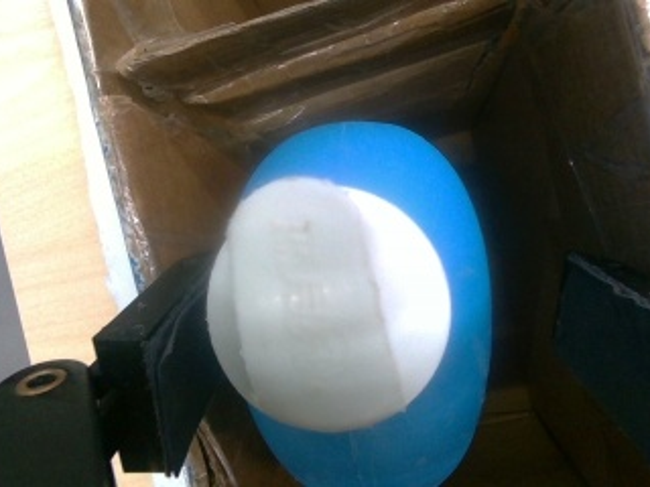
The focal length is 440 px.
Prompt: Could you estimate how far pixel (41, 134) is from the camera? (Unit: cm)
Response: 31.0 centimetres.

Prompt: Quick one: pixel (224, 173) nearer the lens than pixel (145, 82)? True or false?
Response: False.

Prompt: From where this photo was taken, how far away is pixel (39, 317)? (Unit: cm)
Response: 31.1 centimetres.

Prompt: Which is closest to the camera between pixel (500, 317) and pixel (5, 317)?
Response: Pixel (500, 317).

Prompt: Say the depth of pixel (19, 37). (Unit: cm)
Response: 31.4 centimetres.

